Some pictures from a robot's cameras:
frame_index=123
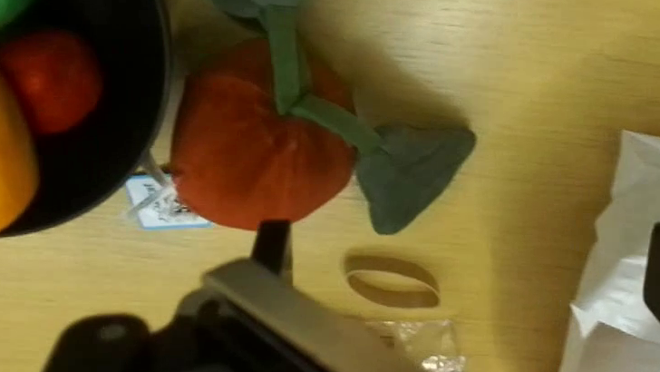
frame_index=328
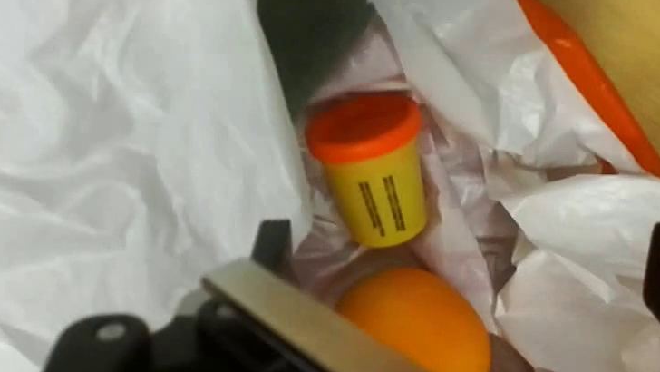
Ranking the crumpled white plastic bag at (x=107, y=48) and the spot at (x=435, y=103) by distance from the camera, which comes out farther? The spot at (x=435, y=103)
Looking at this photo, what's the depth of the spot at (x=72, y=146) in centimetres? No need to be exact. 20 cm
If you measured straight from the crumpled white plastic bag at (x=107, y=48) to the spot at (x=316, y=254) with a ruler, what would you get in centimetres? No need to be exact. 14 cm
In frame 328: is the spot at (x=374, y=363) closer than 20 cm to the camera Yes
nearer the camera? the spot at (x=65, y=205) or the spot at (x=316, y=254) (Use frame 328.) The spot at (x=65, y=205)
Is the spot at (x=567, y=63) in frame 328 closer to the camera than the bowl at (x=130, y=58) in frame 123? Yes
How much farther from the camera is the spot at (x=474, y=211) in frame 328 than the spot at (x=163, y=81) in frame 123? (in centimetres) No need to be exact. 4 cm
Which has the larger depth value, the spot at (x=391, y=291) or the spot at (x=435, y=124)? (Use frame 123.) The spot at (x=391, y=291)
